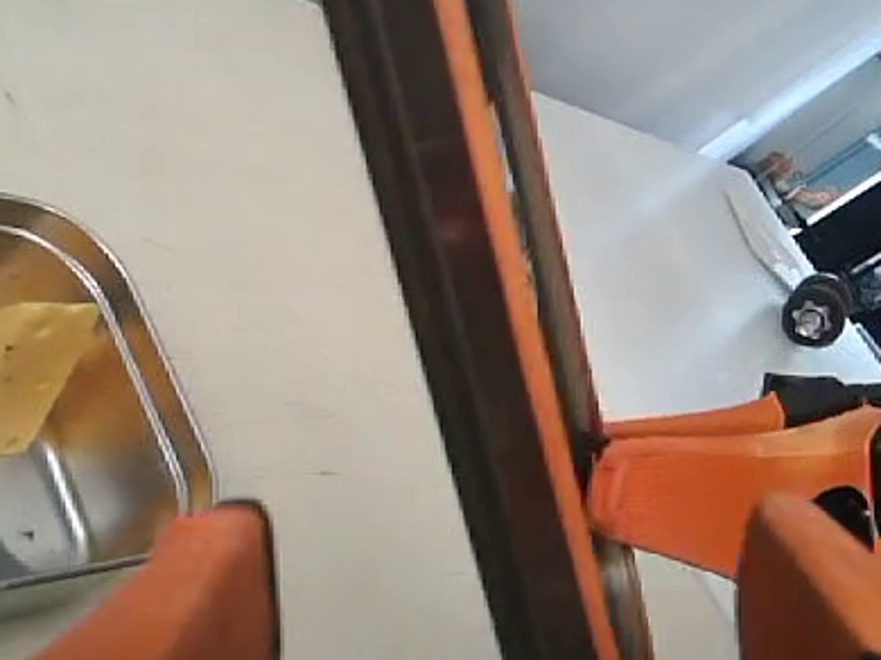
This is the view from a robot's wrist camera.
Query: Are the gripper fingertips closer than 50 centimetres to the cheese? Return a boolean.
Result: true
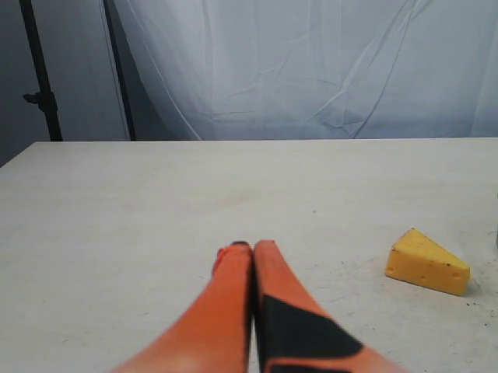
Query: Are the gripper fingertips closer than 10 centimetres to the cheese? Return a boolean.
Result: false
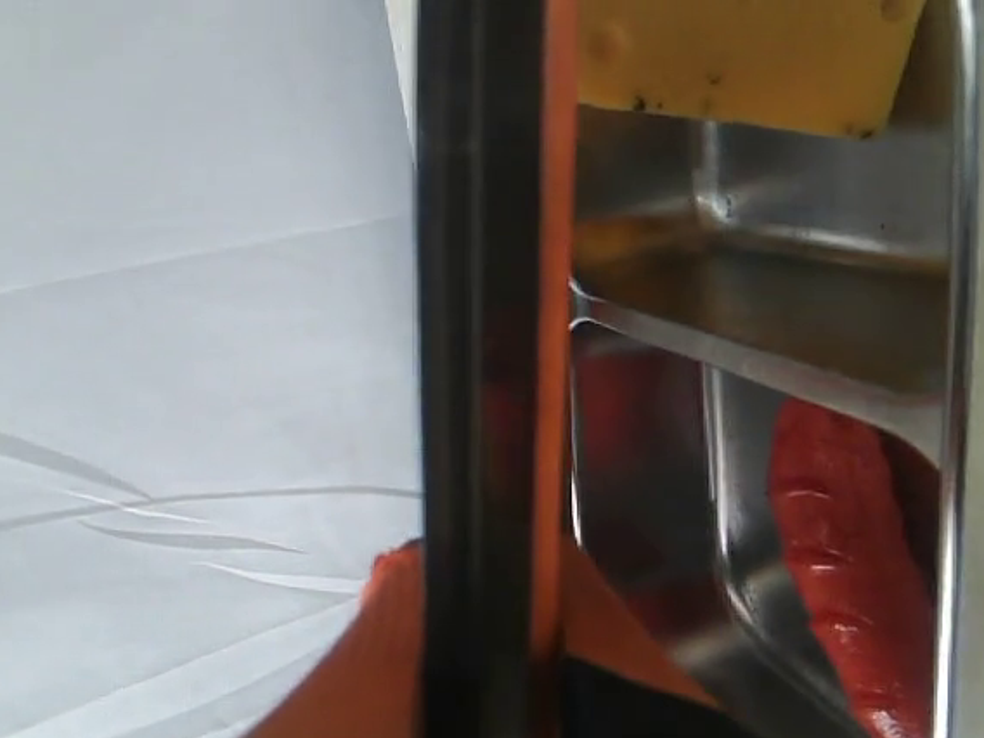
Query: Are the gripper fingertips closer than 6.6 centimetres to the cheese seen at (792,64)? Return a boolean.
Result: false
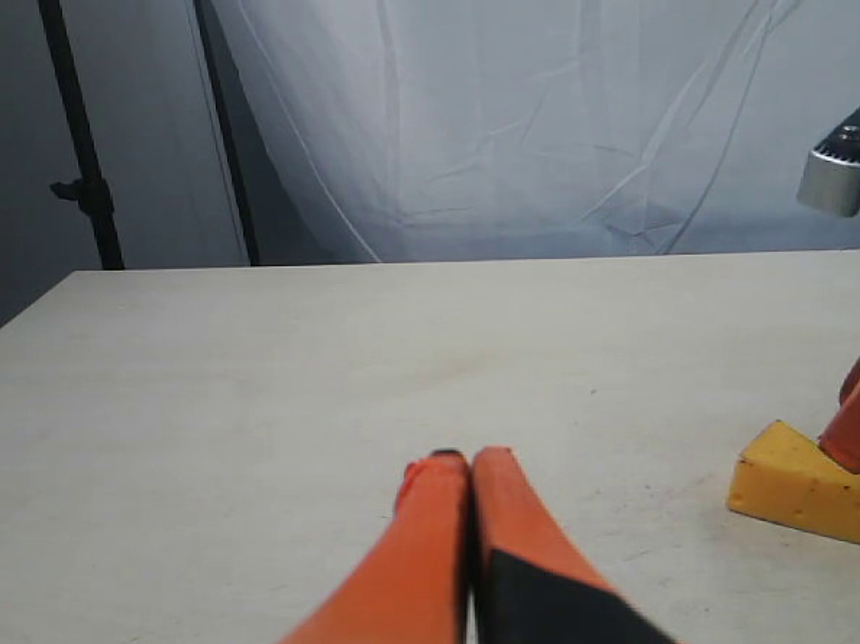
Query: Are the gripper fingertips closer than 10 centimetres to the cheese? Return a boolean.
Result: false
